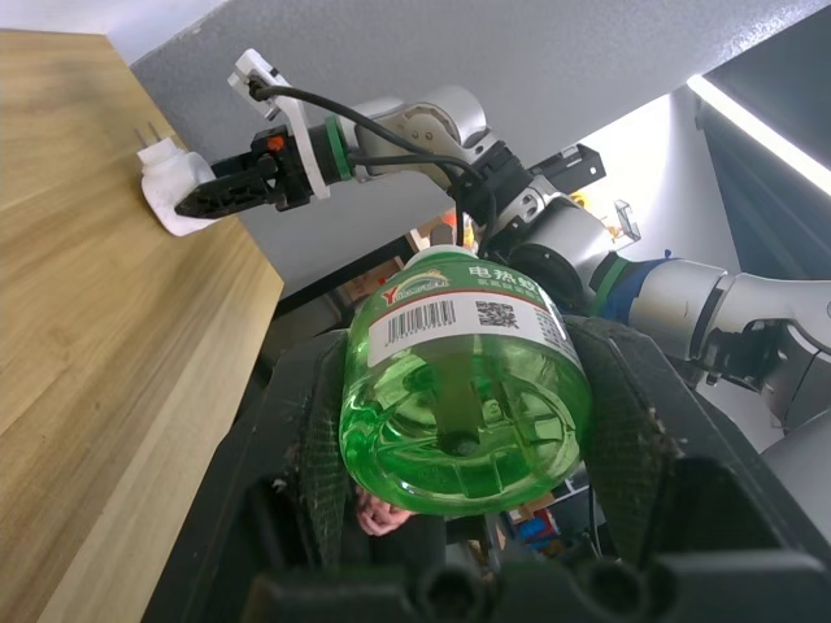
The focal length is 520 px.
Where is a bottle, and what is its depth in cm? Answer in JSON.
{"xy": [469, 396], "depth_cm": 8.0}
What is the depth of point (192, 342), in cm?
38.9
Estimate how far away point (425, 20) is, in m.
0.65
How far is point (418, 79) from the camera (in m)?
0.70
